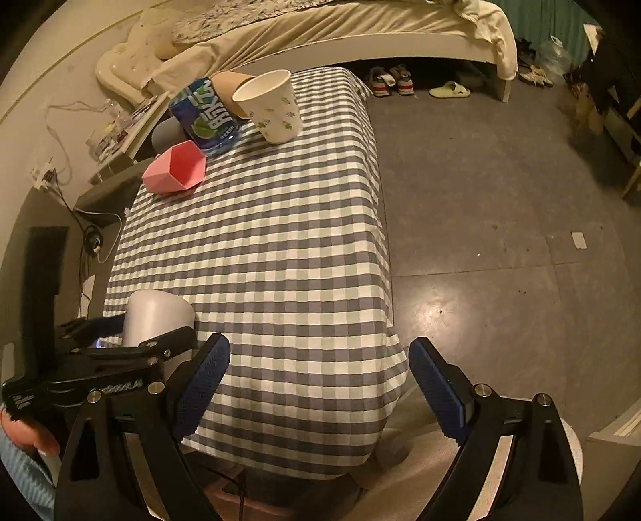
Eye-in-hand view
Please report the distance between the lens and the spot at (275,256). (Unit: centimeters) I'd say 22.0 cm.
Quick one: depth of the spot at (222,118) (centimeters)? Around 26.6 cm.
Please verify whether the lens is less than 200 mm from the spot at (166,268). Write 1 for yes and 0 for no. 0
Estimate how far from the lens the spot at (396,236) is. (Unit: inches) That's 29.1 in.
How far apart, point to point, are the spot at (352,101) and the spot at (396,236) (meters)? It comes to 0.506 m.
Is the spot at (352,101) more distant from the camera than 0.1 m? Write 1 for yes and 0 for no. 1
